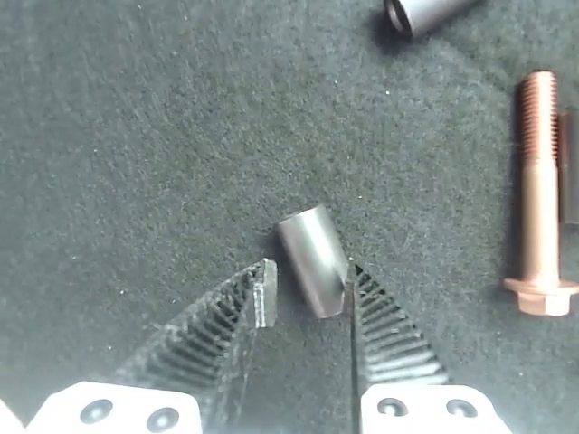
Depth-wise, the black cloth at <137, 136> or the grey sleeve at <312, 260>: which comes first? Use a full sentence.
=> The nearer to the camera, of the black cloth at <137, 136> and the grey sleeve at <312, 260>, is the grey sleeve.
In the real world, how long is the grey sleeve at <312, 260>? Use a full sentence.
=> The object referred to as the grey sleeve at <312, 260> is roughly 37 millimetres long.
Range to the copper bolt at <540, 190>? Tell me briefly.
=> The depth of the copper bolt at <540, 190> is 147 millimetres.
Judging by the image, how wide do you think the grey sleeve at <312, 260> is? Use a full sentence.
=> Side to side, the width of the grey sleeve at <312, 260> is about 18 millimetres.
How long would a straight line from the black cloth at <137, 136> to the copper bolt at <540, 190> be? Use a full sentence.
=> The estimated distance from the copper bolt at <540, 190> to the black cloth at <137, 136> is 155 millimetres.
